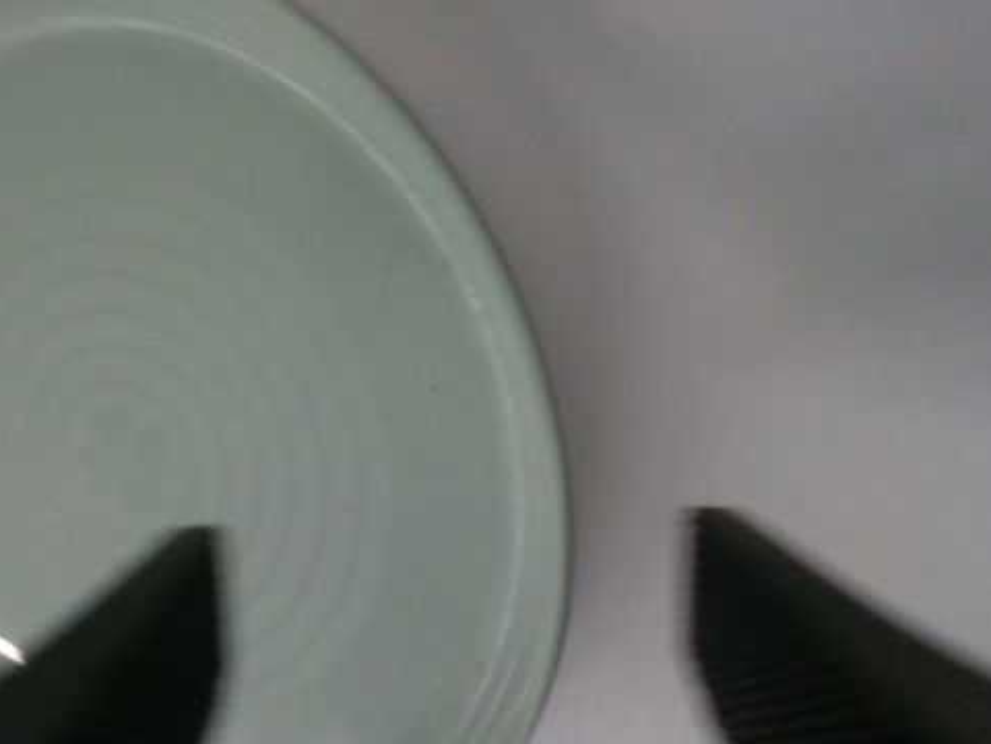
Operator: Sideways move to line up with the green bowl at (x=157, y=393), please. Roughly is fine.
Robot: 0.06m left
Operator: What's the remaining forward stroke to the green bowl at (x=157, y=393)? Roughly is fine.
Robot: About 0.07m
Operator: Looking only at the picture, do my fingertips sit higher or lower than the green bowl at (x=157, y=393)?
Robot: Lower
